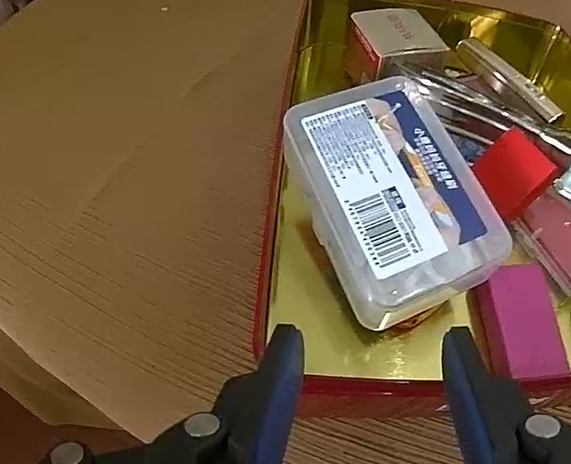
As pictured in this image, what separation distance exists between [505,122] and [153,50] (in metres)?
0.27

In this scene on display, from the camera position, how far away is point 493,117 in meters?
0.22

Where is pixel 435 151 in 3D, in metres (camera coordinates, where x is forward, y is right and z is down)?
(0.184, 0.062, -0.034)

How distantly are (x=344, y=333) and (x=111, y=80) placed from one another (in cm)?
25.4

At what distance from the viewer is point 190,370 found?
20.8 cm

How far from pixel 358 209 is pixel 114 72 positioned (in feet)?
0.82

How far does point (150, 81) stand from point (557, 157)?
0.899 ft

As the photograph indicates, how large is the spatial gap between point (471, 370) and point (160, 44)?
1.125ft

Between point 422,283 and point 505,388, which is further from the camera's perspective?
point 422,283

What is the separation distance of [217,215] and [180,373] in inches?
3.46

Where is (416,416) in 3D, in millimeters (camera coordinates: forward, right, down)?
(187, 54, 82)

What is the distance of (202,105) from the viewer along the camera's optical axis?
0.987 feet

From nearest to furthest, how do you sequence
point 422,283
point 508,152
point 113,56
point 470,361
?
point 470,361 → point 422,283 → point 508,152 → point 113,56

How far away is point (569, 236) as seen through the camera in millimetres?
203

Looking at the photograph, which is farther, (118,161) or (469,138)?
(118,161)

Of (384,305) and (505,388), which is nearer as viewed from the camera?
(505,388)

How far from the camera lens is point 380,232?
0.566ft

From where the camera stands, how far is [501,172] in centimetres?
20.6

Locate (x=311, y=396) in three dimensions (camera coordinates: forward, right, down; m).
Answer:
(0.154, 0.007, 0.057)

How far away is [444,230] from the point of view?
0.17 metres

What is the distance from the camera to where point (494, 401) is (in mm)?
80

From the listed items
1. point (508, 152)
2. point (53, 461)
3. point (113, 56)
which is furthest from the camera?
point (113, 56)

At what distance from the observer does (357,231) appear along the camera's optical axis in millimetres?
174
